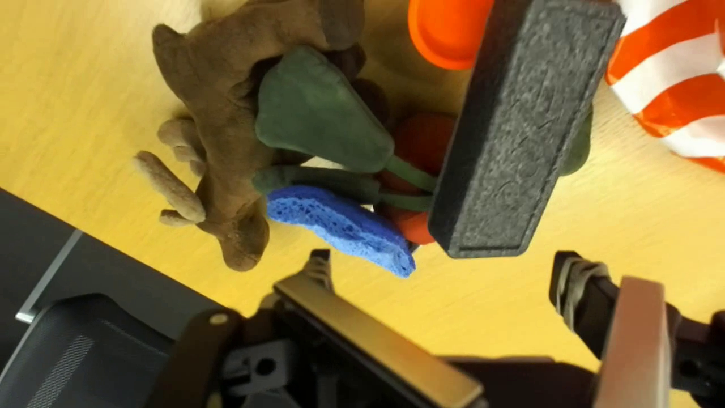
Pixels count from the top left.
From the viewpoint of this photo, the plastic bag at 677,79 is 7.5 in away.
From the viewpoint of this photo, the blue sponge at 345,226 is 8.9 in away.
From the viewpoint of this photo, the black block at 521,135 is 6.5 in away.
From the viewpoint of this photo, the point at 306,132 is 8.5 in away.
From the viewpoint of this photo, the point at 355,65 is 9.1 in away.
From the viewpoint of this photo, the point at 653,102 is 8.0 in away.
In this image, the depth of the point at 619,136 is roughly 11.3 in.
